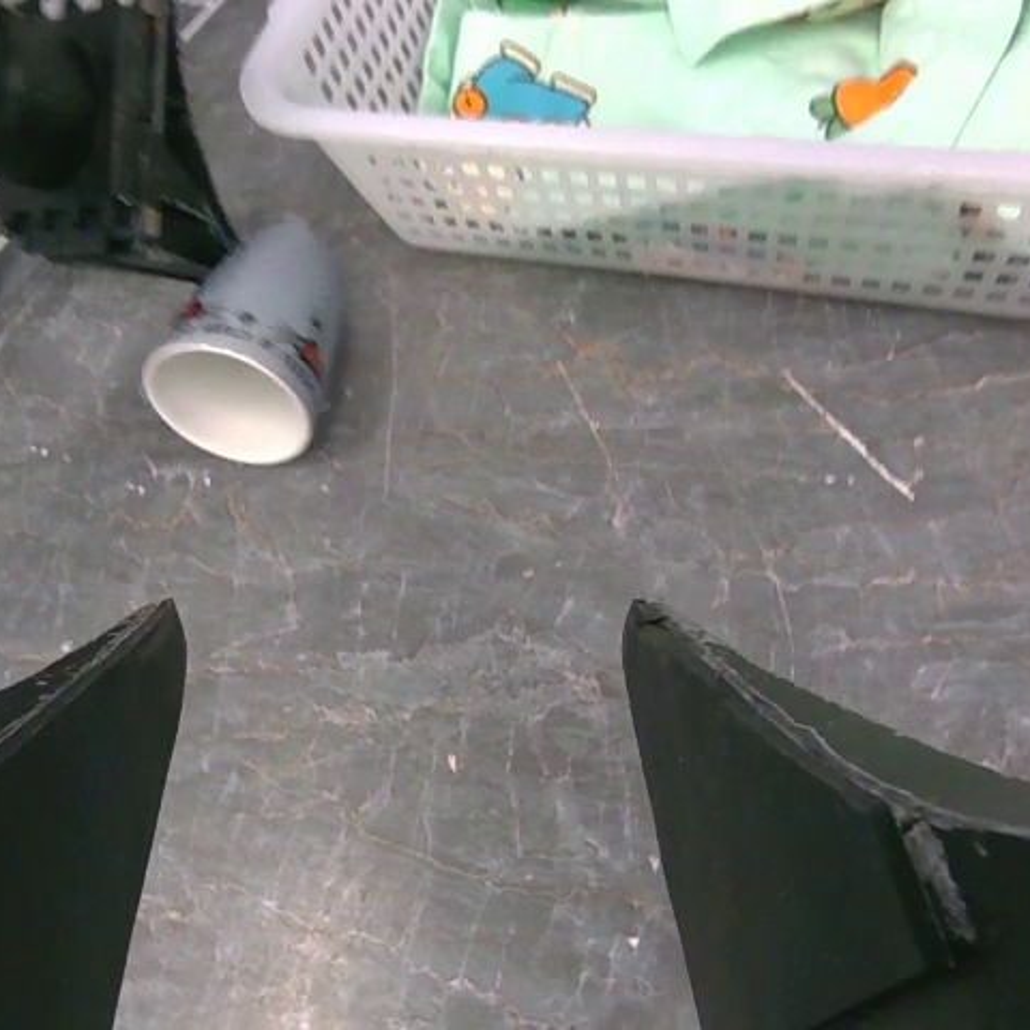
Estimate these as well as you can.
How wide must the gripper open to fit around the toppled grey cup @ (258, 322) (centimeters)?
6.3 cm
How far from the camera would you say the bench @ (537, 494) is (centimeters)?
36.2 cm
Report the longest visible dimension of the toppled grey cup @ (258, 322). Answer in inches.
4.1 in
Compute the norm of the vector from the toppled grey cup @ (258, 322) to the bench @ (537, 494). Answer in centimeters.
12.7 cm
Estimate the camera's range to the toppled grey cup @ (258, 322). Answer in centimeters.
35.7 cm
